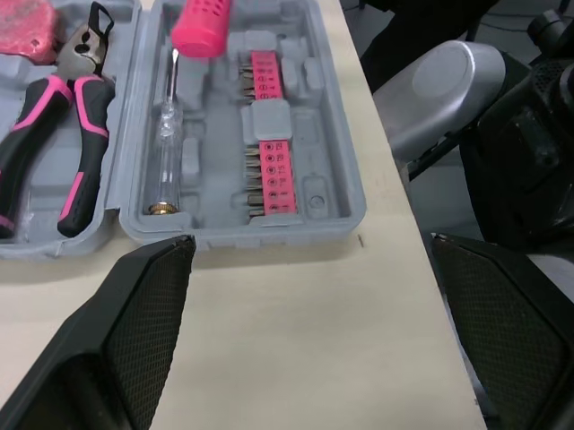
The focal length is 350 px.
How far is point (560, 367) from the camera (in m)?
0.06
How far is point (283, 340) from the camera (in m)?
0.16
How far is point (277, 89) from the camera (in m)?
0.22
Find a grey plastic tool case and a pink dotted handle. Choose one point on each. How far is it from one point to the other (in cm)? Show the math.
Grey plastic tool case: pixel (221, 124), depth ≈ 21.2 cm
Pink dotted handle: pixel (200, 31), depth ≈ 15.0 cm
Offset in the image plane ≈ 2.4 cm
Depth offset = 21.2 - 15.0 = 6.2 cm
Straight-line distance = √(offset in the image plane² + depth offset²) = √(2.4² + 6.2²) = 6.6 cm
